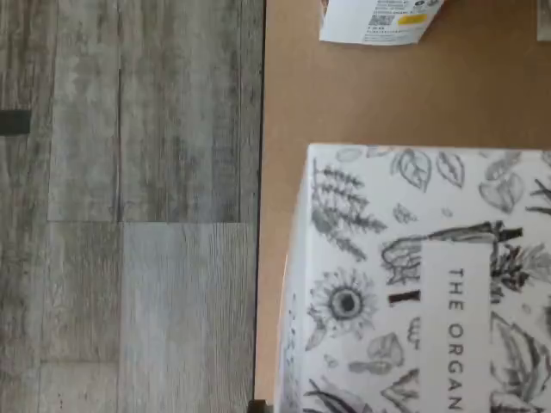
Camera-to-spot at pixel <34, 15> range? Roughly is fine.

About 38 centimeters from the camera.

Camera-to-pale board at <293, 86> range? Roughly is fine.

About 30 centimeters from the camera.

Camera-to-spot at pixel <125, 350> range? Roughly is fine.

About 36 centimeters from the camera.

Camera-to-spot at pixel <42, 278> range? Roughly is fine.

About 36 centimeters from the camera.

